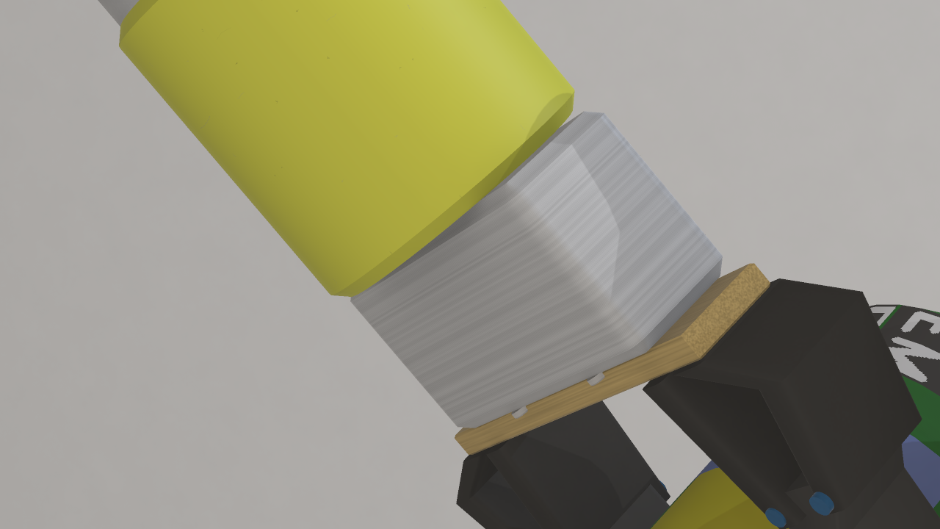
### What distance is the surface at (905, 198) from the camera at?
(A) 475.4 centimetres
(B) 193.4 centimetres
(C) 303.2 centimetres
(C) 303.2 centimetres

### Of the surface at (534, 25) and the surface at (719, 492), is the latter farther from the camera?
(A) Yes
(B) No
(B) No

### What margin of depth does the surface at (698, 465) have over the surface at (830, 348)?
(A) 279.6 centimetres
(B) 91.5 centimetres
(C) 159.9 centimetres
(A) 279.6 centimetres

### Tell me the distance from the viewpoint to the surface at (631, 206).
(A) 41.6 centimetres
(B) 71.8 centimetres
(C) 124.1 centimetres
(D) 214.5 centimetres
(A) 41.6 centimetres

### I'd like the distance from the camera to the surface at (286, 79).
(A) 24.5 centimetres
(B) 8.6 centimetres
(C) 41.2 centimetres
(D) 14.5 centimetres
(C) 41.2 centimetres

